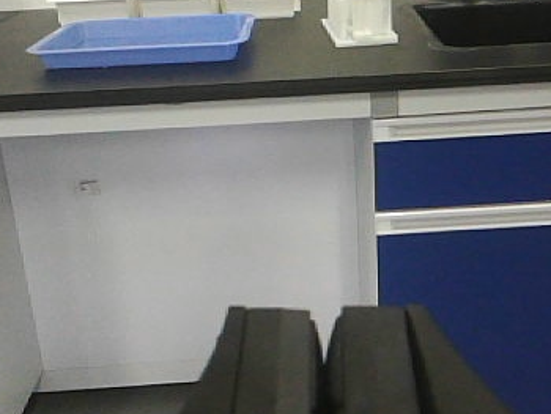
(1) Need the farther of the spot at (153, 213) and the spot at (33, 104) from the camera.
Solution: spot at (153, 213)
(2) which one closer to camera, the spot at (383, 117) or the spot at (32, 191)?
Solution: spot at (383, 117)
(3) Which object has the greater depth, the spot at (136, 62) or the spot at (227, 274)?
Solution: spot at (227, 274)
